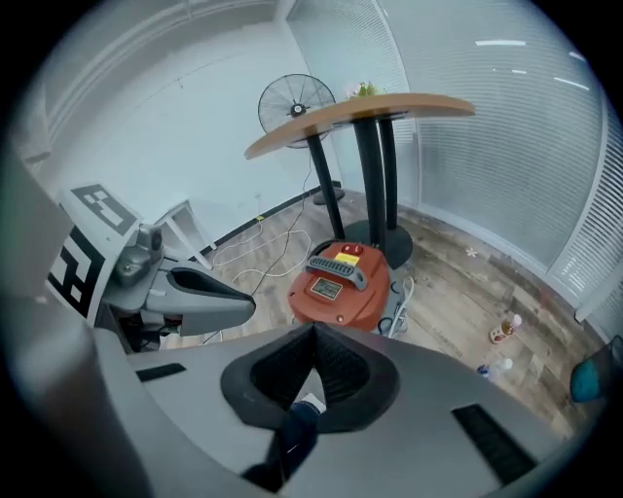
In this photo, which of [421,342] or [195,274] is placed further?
[421,342]

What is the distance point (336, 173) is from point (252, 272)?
1683 mm

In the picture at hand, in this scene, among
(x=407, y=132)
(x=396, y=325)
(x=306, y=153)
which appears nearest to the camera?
(x=396, y=325)

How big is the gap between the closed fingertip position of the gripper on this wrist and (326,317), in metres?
0.17

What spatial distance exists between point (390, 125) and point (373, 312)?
81.1 cm

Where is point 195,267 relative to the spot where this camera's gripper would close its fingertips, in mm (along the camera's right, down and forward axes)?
(-125, -33, 30)

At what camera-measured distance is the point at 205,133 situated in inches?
45.72

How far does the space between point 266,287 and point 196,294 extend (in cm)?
95.5

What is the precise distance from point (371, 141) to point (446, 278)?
2.511ft

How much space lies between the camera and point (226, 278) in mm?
1212

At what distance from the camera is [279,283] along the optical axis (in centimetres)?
98.1

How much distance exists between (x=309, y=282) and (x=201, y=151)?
6.455 feet

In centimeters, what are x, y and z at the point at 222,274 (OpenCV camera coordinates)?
(-89.4, 24.5, 127.9)

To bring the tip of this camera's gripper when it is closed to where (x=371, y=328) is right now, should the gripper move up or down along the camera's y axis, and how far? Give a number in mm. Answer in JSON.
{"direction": "down", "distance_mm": 113}

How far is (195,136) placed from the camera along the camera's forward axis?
1.12m

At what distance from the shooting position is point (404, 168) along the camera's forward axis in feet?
3.37

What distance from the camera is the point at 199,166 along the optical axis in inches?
51.45

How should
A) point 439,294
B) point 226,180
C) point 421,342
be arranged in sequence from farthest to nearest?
point 226,180 > point 439,294 > point 421,342

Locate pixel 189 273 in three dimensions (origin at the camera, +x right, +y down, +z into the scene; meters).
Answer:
(-0.134, 0.026, 0.128)

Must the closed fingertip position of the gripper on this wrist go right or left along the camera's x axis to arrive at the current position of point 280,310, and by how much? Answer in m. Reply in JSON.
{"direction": "left", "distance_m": 0.192}

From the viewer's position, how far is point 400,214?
45.63 inches

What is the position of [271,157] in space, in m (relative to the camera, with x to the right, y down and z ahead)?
(-0.548, -1.171, 1.634)

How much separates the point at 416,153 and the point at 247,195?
73.09 inches

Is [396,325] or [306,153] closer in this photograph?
[396,325]

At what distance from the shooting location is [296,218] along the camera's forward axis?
5.459ft

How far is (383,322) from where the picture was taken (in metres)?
0.29
